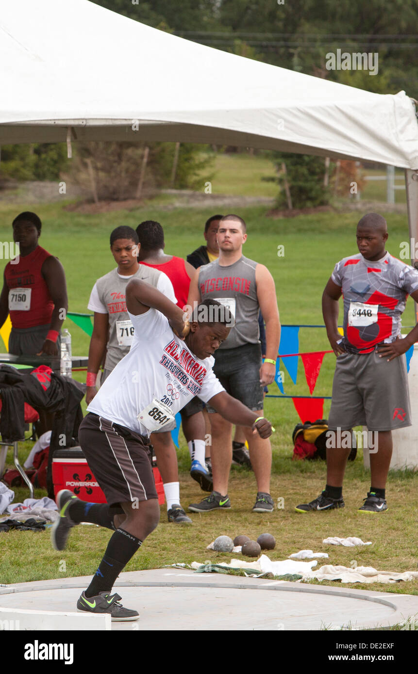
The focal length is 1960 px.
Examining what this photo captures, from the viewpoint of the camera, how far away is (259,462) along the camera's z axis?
1531 cm

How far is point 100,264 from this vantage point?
2430 inches

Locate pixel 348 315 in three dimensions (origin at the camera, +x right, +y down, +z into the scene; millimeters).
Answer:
(1101, -166, 15391)

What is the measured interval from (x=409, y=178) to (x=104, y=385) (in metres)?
7.34

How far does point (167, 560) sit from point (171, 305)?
359 centimetres

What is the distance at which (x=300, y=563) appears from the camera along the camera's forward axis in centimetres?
1207

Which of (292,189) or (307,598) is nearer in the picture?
(307,598)

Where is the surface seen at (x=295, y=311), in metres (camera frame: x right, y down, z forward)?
(2.02, -0.60, 45.37)

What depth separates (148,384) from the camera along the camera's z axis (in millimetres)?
9586

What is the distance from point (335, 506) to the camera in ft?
51.1

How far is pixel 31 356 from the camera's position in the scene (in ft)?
59.5

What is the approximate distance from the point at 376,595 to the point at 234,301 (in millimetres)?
5063

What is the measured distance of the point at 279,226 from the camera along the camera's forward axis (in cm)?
7631

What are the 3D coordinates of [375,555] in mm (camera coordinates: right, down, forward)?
(1083, 1426, 12750)

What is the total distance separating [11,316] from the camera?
60.5 feet

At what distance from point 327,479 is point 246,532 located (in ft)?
5.51

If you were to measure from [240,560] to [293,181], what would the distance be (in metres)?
67.2

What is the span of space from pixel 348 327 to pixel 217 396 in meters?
5.09

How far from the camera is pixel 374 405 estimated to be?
50.0 feet

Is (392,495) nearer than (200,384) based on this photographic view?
No

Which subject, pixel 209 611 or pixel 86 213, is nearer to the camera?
pixel 209 611
